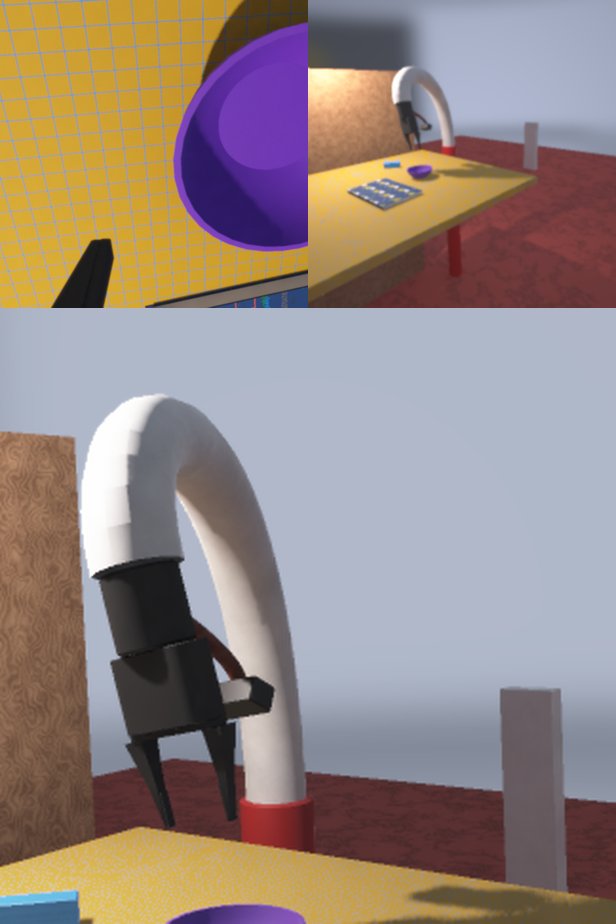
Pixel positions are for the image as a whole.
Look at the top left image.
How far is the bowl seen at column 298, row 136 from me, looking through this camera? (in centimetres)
The depth of the bowl seen at column 298, row 136 is 20.7 cm.

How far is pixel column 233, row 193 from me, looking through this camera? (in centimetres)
The depth of pixel column 233, row 193 is 20.7 cm.

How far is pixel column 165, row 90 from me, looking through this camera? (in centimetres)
The depth of pixel column 165, row 90 is 19.2 cm.

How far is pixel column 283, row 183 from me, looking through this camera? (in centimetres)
The depth of pixel column 283, row 183 is 21.4 cm.

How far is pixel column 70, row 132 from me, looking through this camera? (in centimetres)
The depth of pixel column 70, row 132 is 19.9 cm.

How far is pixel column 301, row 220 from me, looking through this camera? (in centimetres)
The depth of pixel column 301, row 220 is 20.6 cm.

